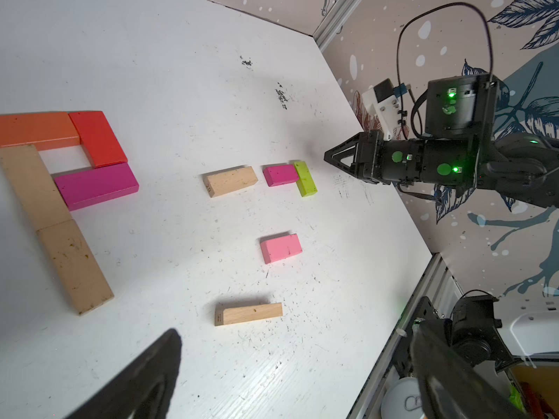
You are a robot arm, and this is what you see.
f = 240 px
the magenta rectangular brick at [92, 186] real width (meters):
0.03
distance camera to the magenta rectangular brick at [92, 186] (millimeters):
228
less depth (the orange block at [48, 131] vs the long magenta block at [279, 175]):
orange block
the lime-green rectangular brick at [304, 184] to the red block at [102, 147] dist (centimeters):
28
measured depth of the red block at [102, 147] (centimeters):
25
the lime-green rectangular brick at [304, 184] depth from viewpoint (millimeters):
419
